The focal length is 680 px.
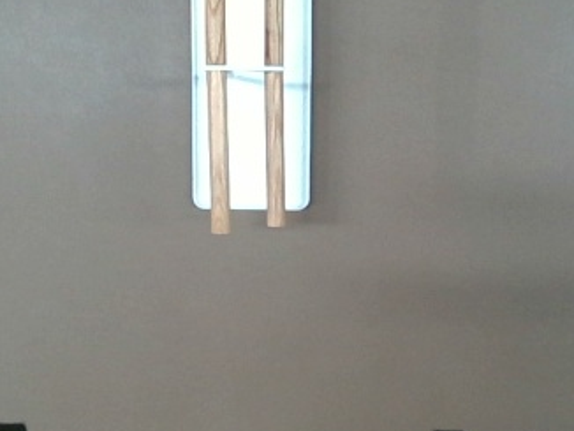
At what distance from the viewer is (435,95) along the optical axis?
0.604 metres

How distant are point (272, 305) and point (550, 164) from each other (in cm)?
28.0

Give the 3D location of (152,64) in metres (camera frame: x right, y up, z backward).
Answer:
(-0.121, 0.136, -0.608)

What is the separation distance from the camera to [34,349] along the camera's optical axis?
0.651 metres

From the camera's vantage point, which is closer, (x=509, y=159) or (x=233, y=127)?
(x=233, y=127)

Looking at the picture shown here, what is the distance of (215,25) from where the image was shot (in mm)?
483

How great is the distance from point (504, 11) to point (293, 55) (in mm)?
186

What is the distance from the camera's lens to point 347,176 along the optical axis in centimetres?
61.7

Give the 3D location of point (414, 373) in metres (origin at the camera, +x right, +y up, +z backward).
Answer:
(0.119, -0.148, -0.641)

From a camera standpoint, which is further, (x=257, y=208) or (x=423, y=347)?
(x=423, y=347)

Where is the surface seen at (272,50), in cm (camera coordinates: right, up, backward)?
(-1.1, 12.3, -50.7)

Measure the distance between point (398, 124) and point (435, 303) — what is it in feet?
0.551

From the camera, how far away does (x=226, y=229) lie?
1.697ft

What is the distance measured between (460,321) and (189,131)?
303mm

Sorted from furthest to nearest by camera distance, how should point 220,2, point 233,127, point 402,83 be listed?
point 402,83, point 233,127, point 220,2

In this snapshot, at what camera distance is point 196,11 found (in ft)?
1.964

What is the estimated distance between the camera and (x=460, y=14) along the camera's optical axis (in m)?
0.592

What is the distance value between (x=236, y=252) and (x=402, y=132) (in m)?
0.185

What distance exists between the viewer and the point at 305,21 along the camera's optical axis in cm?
58.7

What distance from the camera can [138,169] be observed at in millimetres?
623

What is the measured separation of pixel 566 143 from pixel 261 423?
1.248ft

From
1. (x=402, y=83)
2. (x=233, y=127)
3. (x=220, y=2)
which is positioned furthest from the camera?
(x=402, y=83)

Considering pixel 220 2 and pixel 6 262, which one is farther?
pixel 6 262
